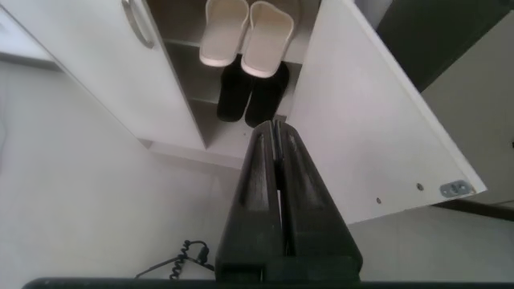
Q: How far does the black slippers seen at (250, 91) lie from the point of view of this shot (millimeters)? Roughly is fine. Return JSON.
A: {"value_mm": 712}
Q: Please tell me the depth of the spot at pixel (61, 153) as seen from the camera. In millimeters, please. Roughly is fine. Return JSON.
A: {"value_mm": 1033}
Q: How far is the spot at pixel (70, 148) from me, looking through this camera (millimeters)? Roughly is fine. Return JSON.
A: {"value_mm": 1039}
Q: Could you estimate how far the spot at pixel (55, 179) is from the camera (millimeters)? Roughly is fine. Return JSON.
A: {"value_mm": 995}
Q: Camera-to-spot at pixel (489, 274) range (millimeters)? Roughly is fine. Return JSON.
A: {"value_mm": 929}
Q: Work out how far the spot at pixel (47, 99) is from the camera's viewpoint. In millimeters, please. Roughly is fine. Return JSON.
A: {"value_mm": 1095}
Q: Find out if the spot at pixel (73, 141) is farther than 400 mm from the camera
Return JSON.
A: {"value": true}
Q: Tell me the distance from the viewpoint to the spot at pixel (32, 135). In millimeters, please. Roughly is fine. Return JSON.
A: {"value_mm": 1060}
